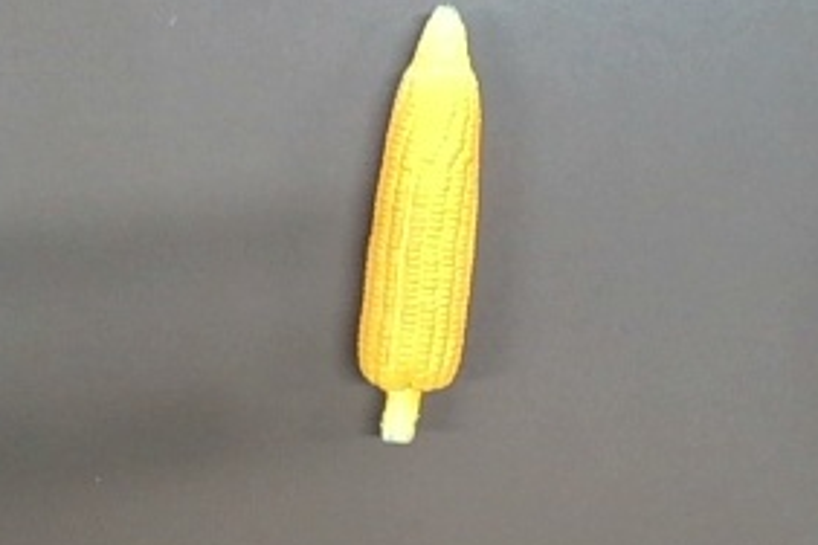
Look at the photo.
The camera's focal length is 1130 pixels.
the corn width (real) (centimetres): 4.6
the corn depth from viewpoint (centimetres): 52.2
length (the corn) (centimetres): 21.0
